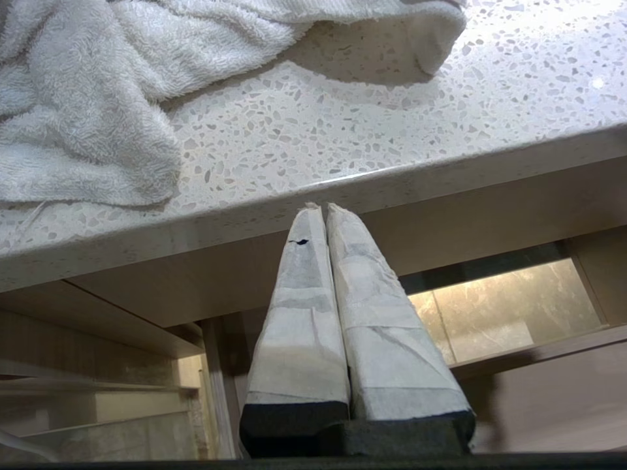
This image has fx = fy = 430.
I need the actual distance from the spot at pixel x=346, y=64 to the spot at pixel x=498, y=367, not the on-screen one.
About 22.1 in.
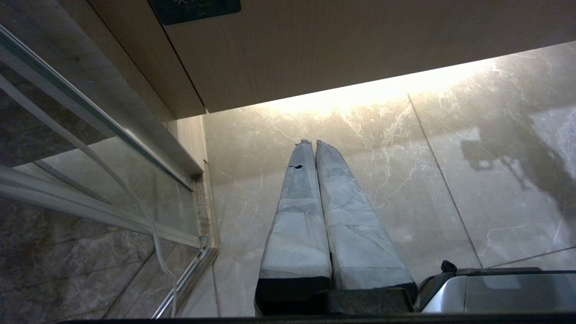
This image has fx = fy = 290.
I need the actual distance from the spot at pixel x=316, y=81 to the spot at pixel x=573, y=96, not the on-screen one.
About 30.4 in.
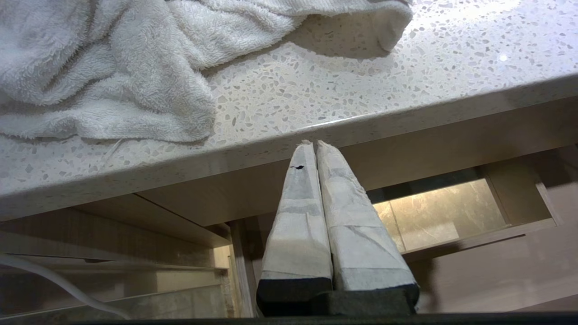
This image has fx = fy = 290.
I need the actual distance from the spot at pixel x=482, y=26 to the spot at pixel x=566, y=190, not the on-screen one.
About 31.9 in.
